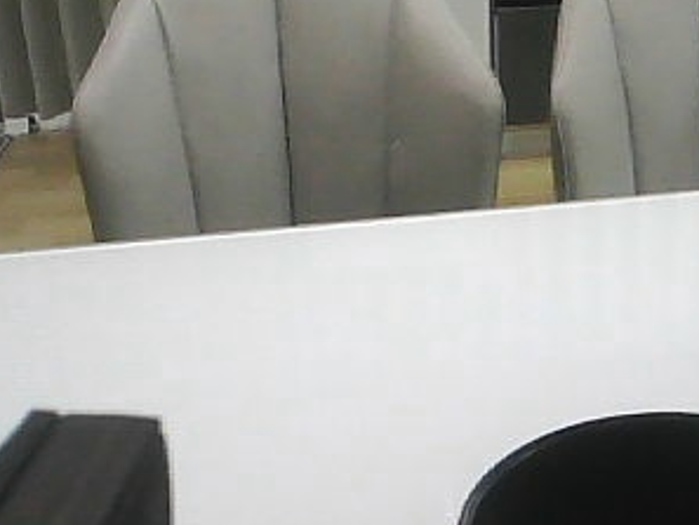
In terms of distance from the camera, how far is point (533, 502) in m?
0.470

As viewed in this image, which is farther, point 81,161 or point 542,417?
point 81,161

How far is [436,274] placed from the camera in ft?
2.806

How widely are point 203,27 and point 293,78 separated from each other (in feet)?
0.403

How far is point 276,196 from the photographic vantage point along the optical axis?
4.799ft

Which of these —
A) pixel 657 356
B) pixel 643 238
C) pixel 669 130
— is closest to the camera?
pixel 657 356

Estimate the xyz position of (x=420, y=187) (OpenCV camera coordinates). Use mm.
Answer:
(86, -92, 1415)

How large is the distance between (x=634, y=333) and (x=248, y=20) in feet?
2.705

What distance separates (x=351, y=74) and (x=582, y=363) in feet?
2.587

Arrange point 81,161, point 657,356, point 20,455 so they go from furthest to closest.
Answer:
point 81,161
point 657,356
point 20,455

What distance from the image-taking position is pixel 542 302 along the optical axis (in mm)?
797

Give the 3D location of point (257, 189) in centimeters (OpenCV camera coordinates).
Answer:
(-11.2, -9.0, 145.2)

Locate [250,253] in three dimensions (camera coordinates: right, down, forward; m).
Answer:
(-0.076, -0.008, 0.916)

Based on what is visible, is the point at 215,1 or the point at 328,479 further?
the point at 215,1

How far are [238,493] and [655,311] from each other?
323mm

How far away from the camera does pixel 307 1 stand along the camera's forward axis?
1.438m

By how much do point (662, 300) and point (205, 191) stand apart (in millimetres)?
757

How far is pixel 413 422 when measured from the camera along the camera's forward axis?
2.165 ft

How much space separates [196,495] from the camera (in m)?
0.609

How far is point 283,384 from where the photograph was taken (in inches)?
28.04

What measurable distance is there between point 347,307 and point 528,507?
0.355 m

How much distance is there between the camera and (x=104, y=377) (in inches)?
29.00

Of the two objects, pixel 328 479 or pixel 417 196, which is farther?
pixel 417 196
